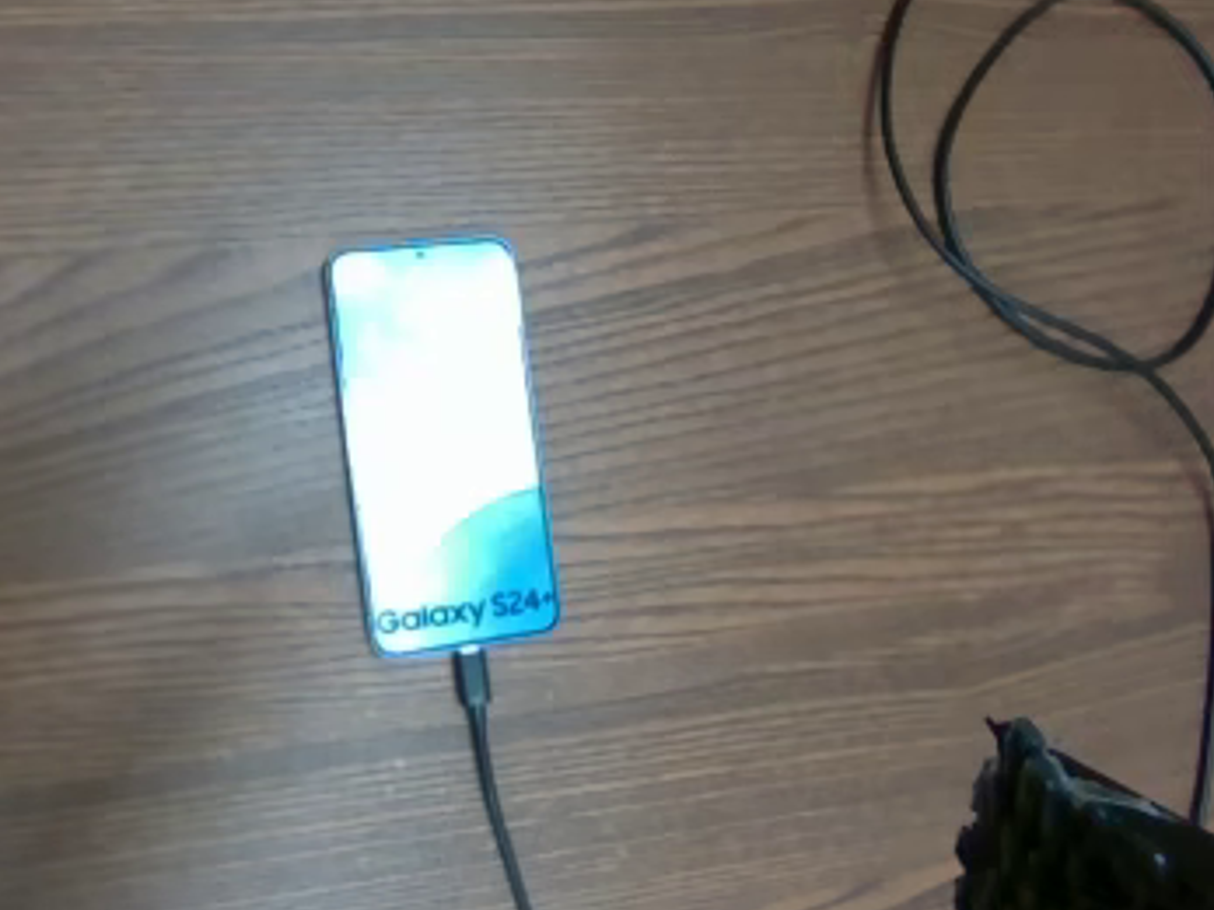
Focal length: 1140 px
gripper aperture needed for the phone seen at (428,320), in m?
Around 0.075 m across.
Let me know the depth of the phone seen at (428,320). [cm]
The camera is 44.7 cm from the phone seen at (428,320).
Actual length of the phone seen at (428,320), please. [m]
It measures roughly 0.157 m.
